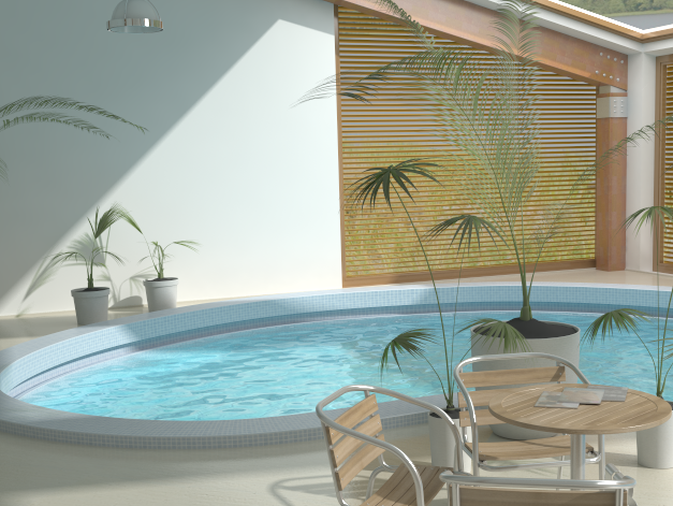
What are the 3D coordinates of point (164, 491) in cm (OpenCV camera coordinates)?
(-90, 125, 497)

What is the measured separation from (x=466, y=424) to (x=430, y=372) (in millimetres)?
4238

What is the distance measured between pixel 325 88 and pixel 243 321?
3219 mm

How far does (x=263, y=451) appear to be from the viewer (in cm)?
560

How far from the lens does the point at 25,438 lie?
6056 millimetres

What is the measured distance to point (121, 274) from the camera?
11525mm

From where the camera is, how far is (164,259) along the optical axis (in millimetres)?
10767

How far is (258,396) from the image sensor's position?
7.99 meters

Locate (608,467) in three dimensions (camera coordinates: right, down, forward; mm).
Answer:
(1289, 1019, 4444)

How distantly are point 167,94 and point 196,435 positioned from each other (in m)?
6.68

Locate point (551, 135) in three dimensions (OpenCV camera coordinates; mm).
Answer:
(4257, -2315, 18856)

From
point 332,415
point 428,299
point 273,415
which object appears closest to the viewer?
point 332,415

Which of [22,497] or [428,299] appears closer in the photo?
[22,497]

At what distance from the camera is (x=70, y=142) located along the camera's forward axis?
1120 cm

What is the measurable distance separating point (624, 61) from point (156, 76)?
6534mm

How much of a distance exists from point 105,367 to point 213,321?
1.76 m

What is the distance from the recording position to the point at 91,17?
1118 centimetres

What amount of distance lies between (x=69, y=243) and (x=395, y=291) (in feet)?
13.0

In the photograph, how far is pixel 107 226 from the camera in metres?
10.7

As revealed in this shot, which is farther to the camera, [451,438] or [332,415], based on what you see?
[332,415]

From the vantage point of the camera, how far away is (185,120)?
11657 millimetres

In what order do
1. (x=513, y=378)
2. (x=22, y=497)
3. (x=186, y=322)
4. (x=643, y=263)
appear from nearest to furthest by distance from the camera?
1. (x=513, y=378)
2. (x=22, y=497)
3. (x=186, y=322)
4. (x=643, y=263)
